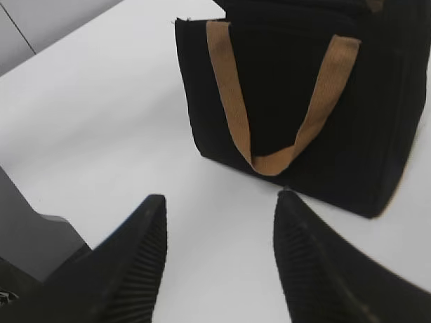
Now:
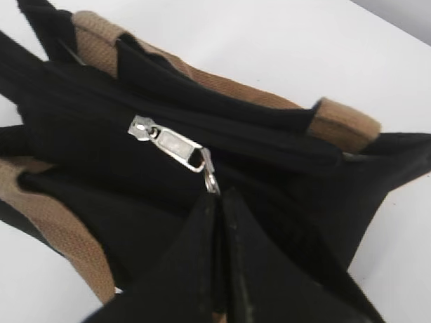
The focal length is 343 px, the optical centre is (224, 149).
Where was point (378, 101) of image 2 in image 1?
hidden
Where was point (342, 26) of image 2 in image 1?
hidden
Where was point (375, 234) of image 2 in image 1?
[421, 137]
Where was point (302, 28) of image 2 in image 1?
hidden
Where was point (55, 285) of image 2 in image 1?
[200, 184]
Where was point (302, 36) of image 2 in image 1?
hidden
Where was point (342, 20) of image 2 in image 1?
hidden
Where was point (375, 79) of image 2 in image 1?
hidden
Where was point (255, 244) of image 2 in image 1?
on the gripper
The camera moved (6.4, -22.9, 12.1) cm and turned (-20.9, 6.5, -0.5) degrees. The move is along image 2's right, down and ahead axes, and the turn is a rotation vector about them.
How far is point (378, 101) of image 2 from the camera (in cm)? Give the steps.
Same point in image 1: hidden, so can't triangulate
Estimated depth ≈ 31.5 cm
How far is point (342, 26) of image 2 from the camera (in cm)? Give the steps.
Same point in image 1: hidden, so can't triangulate
Estimated depth ≈ 34.6 cm
